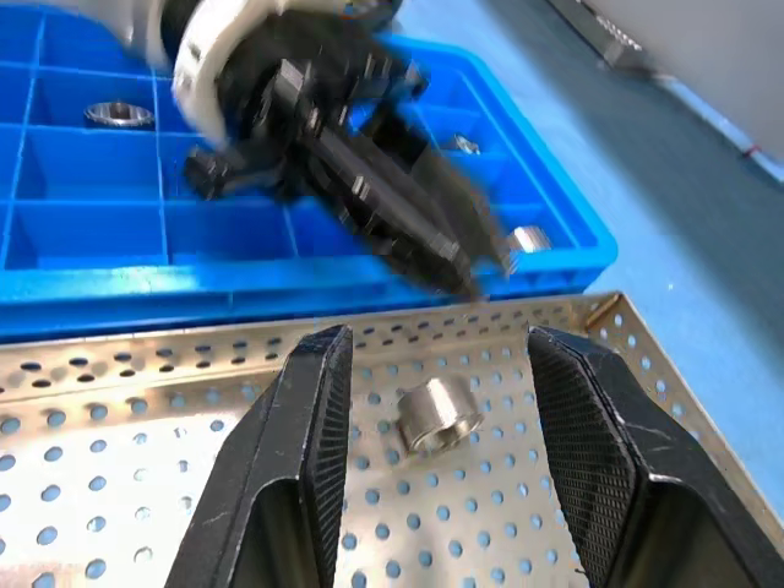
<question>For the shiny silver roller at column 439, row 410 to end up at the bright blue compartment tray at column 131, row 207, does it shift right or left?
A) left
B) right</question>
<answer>A)</answer>
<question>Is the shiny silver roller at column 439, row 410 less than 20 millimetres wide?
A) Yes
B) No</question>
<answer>B)</answer>
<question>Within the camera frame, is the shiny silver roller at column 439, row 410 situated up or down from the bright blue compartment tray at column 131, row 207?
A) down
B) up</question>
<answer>A)</answer>
